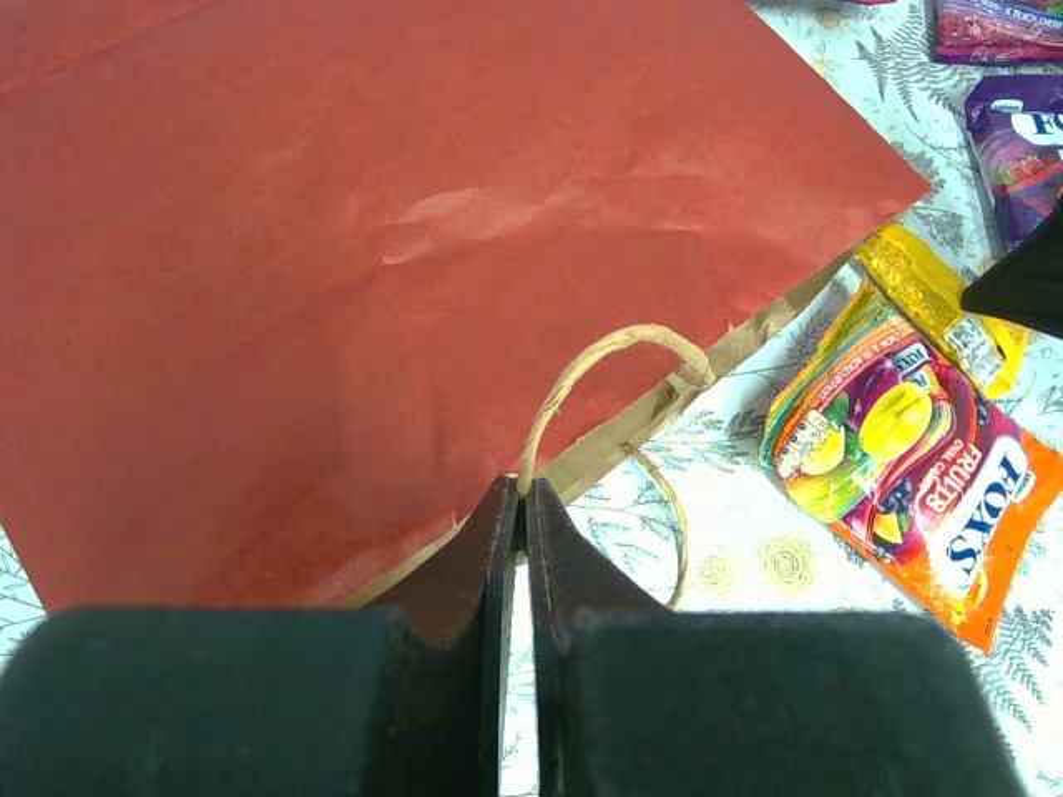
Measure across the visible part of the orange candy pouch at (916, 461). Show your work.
True size ≈ 16.8 cm
Opposite edges: (804, 370), (1022, 548)
Size in pixels = √((1022 − 804)² + (548 − 370)²) = 281 px
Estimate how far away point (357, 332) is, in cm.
19.5
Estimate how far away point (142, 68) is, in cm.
21.7
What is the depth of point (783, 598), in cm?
34.8
